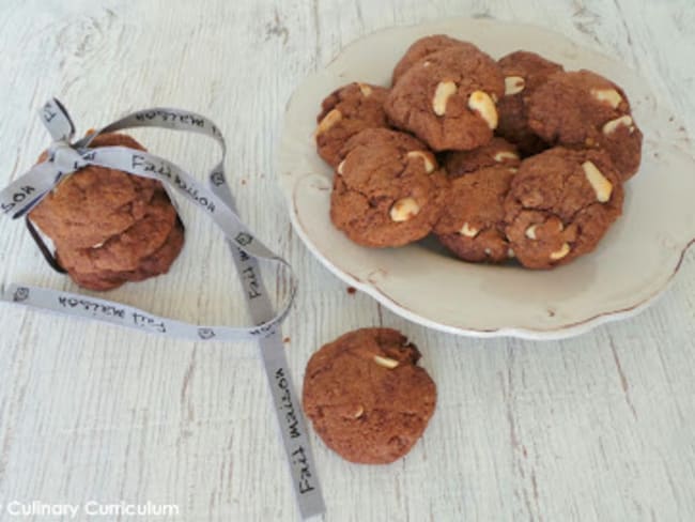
The width of the cookie with peanut chunk @ (369,396) is 2.6 inches.
The breadth of the ribbon loop @ (57,121) is about 0.5 inches.
The maximum extent of the pile of cookies on plate @ (479,154) is roughly 6.4 inches.
Seen from the camera, the cookie with peanut chunk @ (369,396) lies at a depth of 19.5 inches.
